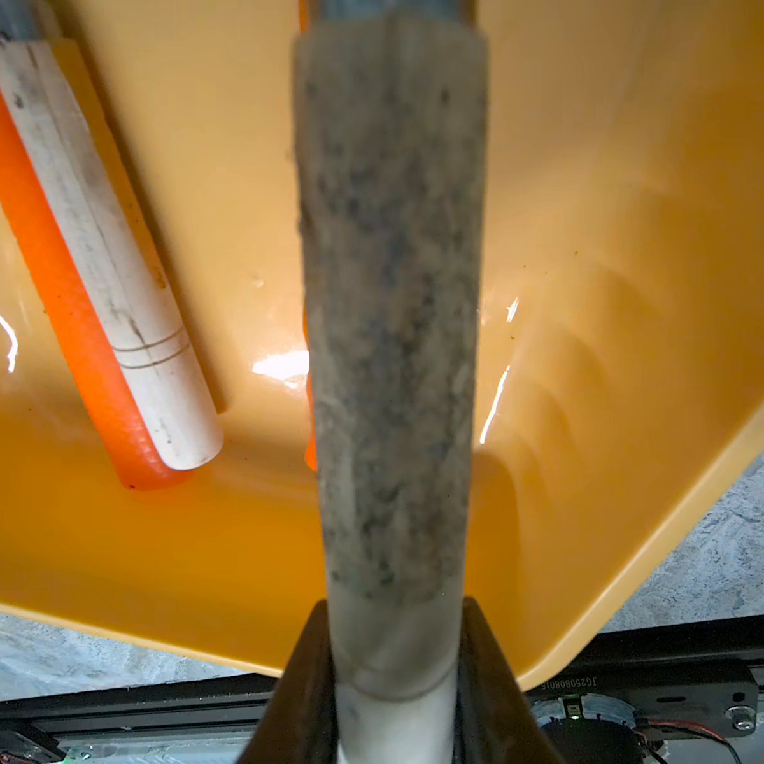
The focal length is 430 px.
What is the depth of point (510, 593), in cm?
14.7
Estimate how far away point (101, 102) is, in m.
0.126
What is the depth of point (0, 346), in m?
0.170
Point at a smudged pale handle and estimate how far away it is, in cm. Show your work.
Position in the image: (122, 277)
Endpoints: (75, 264), (148, 233)
Span in the image = √((148 - 75)² + (264 - 233)²) = 79 px
Actual span ≈ 2.3 cm
Distance = focal length × actual span / span in the image = 430 × 2.3 / 79 = 12.5 cm
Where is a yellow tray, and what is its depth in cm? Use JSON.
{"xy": [649, 388], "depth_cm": 10.6}
